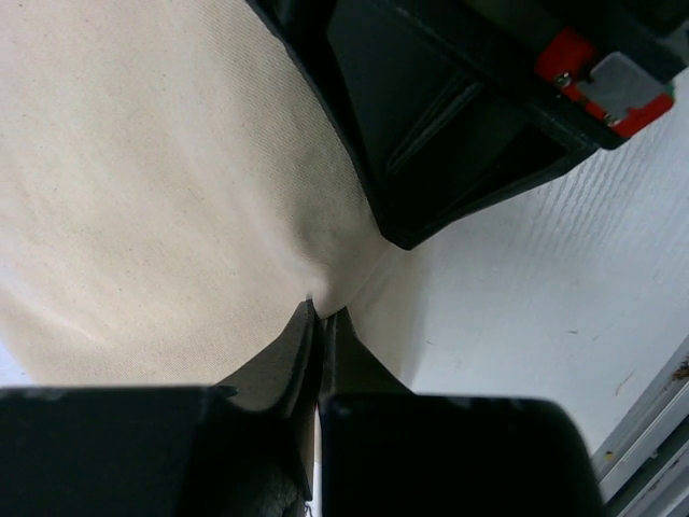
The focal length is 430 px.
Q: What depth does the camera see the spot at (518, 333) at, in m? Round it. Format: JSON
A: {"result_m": 0.20}
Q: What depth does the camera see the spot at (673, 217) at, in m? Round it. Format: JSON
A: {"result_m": 0.16}
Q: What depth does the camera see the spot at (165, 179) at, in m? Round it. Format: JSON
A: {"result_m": 0.18}
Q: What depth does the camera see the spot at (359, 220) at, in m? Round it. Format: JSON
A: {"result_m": 0.17}
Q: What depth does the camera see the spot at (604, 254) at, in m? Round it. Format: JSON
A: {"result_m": 0.17}
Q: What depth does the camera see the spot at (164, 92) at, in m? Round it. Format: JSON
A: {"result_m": 0.17}
